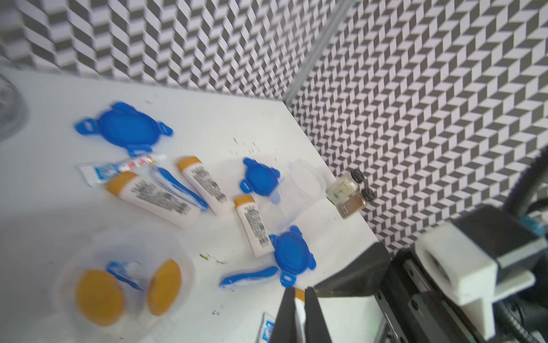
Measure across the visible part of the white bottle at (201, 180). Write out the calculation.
True size ~ 12.2 cm
Opposite edges: (184, 158), (225, 211)
Size in the image = sqrt((225 - 184)**2 + (211 - 158)**2) = 67 px
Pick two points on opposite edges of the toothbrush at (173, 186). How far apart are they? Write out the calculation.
True size ~ 10.6 cm
Opposite edges: (152, 169), (202, 209)
Size in the image = sqrt((202 - 152)**2 + (209 - 169)**2) = 64 px
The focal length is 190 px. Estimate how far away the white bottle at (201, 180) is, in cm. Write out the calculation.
Depth = focal length * true size / size in the image = 190 * 12.2 / 67 = 34.6 cm
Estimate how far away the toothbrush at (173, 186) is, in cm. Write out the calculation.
Depth = focal length * true size / size in the image = 190 * 10.6 / 64 = 31.5 cm
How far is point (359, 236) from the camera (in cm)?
59.1
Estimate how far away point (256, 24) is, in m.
0.501
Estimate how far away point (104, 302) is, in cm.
14.2
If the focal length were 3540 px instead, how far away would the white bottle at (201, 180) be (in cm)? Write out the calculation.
Depth = focal length * true size / size in the image = 3540 * 12.2 / 67 = 644.6 cm
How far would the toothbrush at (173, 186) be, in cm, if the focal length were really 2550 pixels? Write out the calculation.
Depth = focal length * true size / size in the image = 2550 * 10.6 / 64 = 422.3 cm
